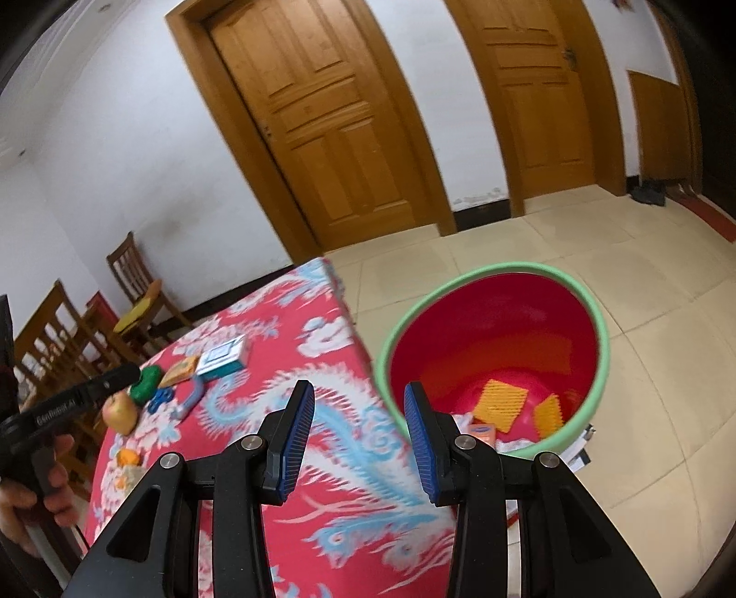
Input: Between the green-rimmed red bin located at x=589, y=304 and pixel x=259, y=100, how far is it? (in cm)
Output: Around 185.4 cm
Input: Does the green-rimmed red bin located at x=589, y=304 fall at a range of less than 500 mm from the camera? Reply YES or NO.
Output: YES
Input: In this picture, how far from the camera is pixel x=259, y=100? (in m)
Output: Around 1.267 m
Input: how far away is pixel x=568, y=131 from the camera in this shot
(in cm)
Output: Around 115.9 cm
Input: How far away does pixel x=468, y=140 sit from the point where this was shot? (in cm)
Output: Around 116.2 cm
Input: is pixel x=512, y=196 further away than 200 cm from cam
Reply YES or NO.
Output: NO
